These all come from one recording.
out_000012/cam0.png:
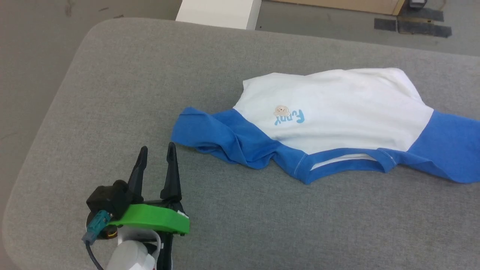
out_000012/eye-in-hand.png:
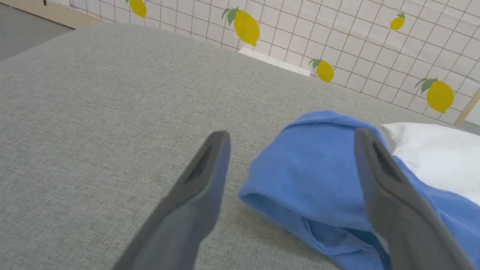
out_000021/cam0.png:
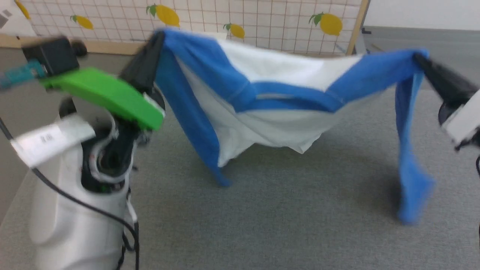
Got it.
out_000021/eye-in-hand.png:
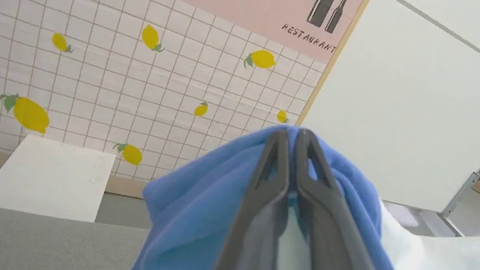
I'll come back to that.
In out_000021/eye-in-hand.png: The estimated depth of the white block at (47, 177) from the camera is 794 mm.
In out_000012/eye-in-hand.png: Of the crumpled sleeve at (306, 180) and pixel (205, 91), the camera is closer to the crumpled sleeve at (306, 180).
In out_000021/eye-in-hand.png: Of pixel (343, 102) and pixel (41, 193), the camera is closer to pixel (41, 193).
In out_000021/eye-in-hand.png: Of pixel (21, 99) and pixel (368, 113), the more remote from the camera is pixel (368, 113).
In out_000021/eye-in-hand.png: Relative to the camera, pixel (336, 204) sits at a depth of 75 mm.
